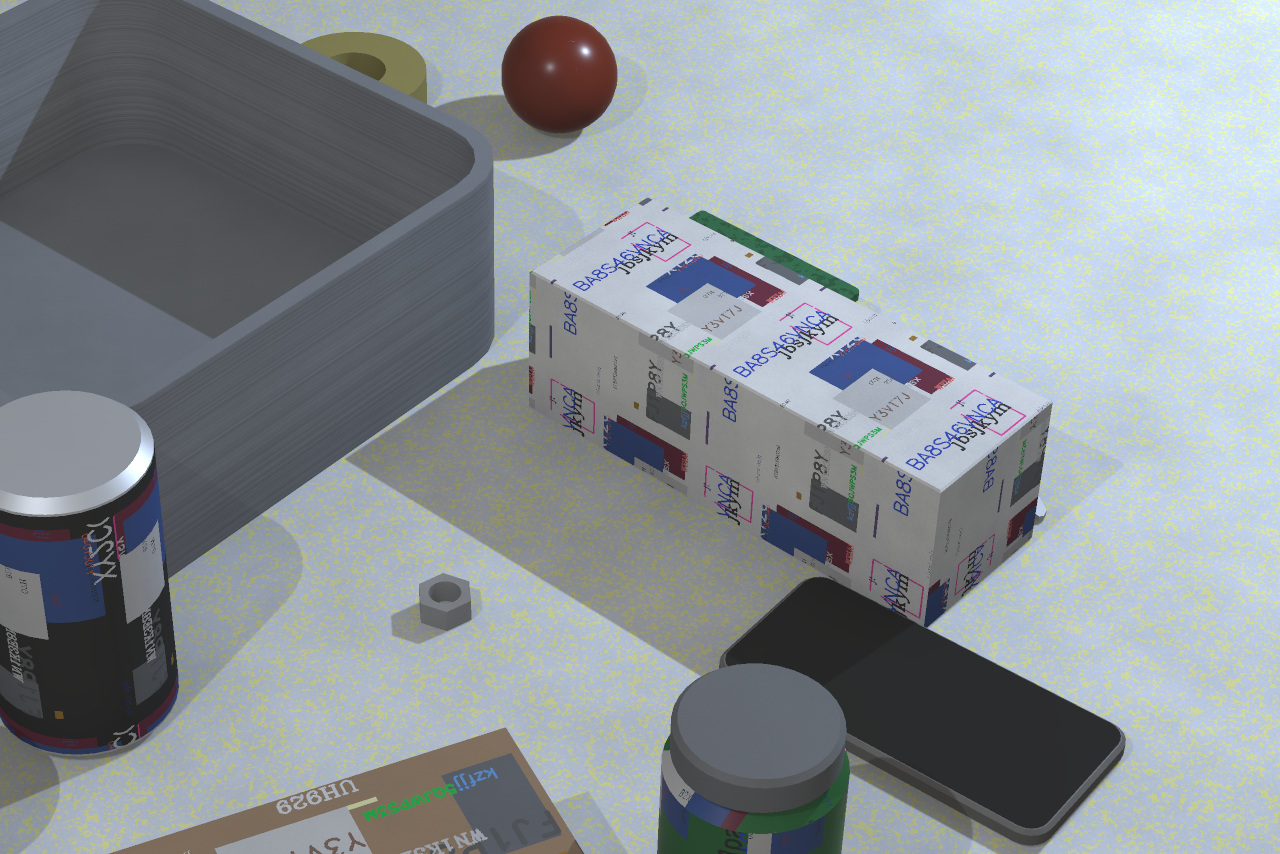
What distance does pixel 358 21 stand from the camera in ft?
4.64

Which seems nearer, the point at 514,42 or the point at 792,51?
the point at 514,42

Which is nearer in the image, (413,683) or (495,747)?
(495,747)

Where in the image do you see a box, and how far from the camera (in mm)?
[787,408], 1064 mm

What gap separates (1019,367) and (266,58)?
0.36m

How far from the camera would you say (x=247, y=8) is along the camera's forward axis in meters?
1.42

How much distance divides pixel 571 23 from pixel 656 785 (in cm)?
44.3

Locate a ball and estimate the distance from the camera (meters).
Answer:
(559, 74), 1.299 meters

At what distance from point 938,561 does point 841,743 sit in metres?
0.18

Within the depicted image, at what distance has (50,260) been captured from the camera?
124.0 cm

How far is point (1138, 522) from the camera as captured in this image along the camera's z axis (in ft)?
3.69

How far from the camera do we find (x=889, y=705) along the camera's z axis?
1029mm

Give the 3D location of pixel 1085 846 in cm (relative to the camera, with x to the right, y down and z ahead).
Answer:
(15.7, 14.8, 98.8)

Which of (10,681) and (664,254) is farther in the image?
(664,254)

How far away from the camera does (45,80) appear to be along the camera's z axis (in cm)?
126.5

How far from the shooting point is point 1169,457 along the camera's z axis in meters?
1.16

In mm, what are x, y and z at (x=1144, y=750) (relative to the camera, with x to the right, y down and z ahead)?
(185, 119, 1026)

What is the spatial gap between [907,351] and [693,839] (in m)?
0.27

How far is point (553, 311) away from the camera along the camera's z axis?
113.1 cm
